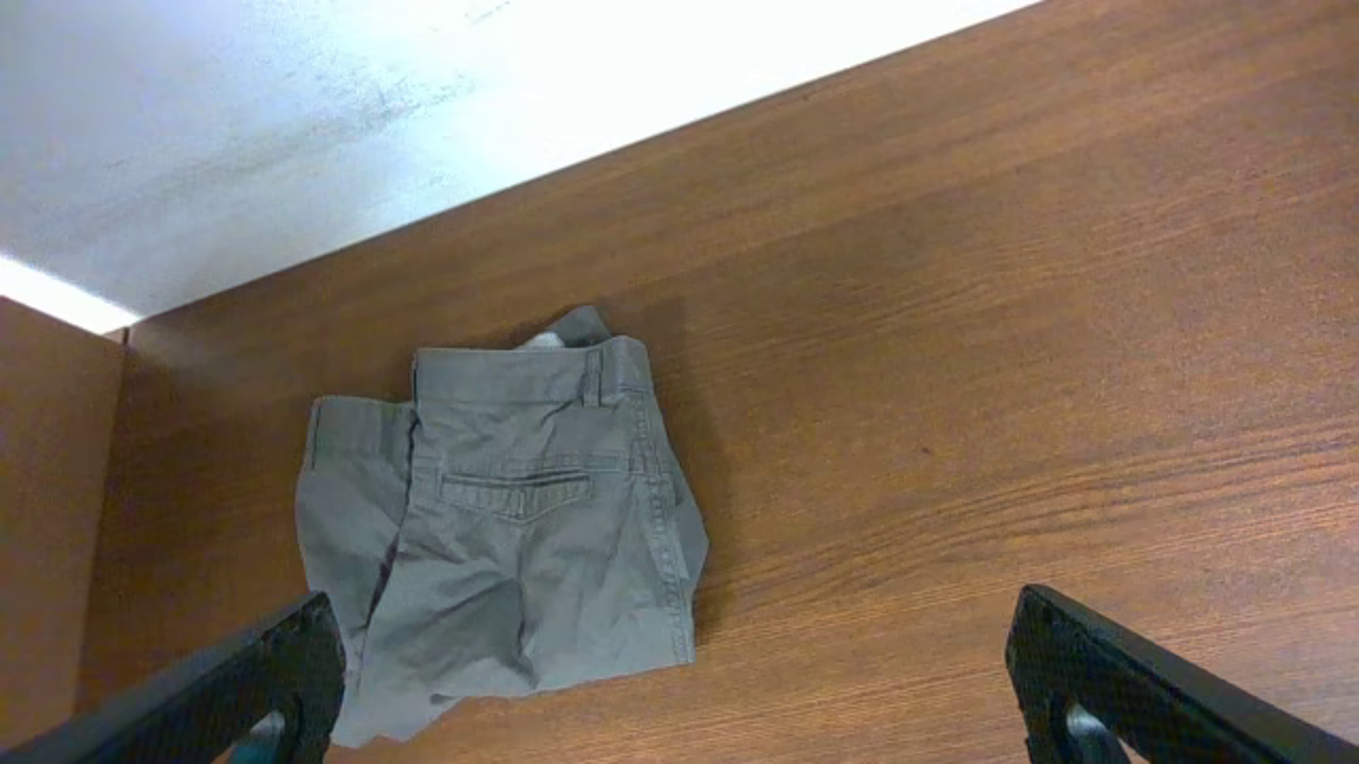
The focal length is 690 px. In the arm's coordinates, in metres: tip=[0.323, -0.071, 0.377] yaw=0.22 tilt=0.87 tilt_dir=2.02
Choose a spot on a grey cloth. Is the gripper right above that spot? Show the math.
Grey cloth: pixel (502, 537)
Where the gripper would land: (833, 657)
Gap right in the image ≈ -0.221 m
Gap up in the image ≈ 0.076 m
Image right, in the arm's axes = (cos(yaw), sin(yaw)) = (cos(0.22), sin(0.22)) = (0.976, 0.218)
Image up, in the arm's axes = (-sin(yaw), cos(yaw)) = (-0.218, 0.976)
Move = gap right * image right + gap up * image up = -0.221 * (0.976, 0.218) + 0.076 * (-0.218, 0.976) = (-0.232, 0.026) m
New position = tip + move = (0.323, -0.071) + (-0.232, 0.026) = (0.091, -0.045) m
Length of the move = sqrt((-0.232)^2 + 0.026^2) = 0.233 m
Lined up (within 0.02 m)? 0.233 >= 0.02, so no
